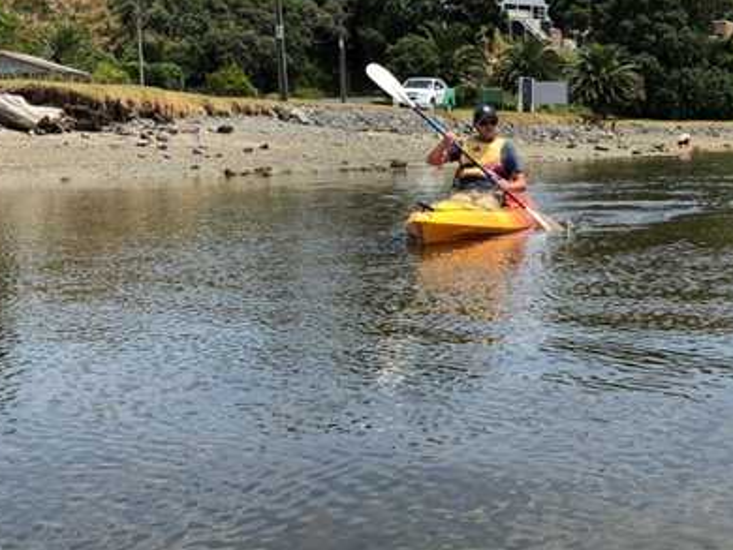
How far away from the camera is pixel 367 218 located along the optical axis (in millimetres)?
21923

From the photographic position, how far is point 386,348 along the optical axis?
10307 millimetres

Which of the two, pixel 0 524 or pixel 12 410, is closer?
pixel 0 524

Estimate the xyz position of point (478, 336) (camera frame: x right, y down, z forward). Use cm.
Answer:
(106, 59, 1071)

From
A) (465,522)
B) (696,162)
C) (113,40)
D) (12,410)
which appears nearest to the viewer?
(465,522)

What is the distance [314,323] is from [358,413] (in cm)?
350

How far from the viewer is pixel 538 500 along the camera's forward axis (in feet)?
20.2

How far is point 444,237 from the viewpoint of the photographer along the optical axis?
1714cm

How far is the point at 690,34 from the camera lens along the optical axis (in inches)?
2871

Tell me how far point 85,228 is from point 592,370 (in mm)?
12968

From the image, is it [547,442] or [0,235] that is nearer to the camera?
[547,442]

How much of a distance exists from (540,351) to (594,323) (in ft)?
4.94

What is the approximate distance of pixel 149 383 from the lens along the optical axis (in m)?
9.16

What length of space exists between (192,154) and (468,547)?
29534 mm

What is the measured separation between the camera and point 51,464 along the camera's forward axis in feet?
23.5

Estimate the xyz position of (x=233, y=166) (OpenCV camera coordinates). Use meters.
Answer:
(-3.81, -3.17, 34.35)

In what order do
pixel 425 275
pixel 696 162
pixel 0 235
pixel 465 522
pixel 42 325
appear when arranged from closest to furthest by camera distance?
pixel 465 522, pixel 42 325, pixel 425 275, pixel 0 235, pixel 696 162

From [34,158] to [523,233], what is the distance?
1632cm

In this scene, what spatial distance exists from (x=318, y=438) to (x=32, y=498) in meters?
1.83

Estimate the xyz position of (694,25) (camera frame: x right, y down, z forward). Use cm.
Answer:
(2227, -1702, 7607)

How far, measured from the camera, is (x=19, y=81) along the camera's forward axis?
37.9 m

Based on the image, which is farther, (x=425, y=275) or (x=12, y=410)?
(x=425, y=275)

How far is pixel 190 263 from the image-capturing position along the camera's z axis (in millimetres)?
15929
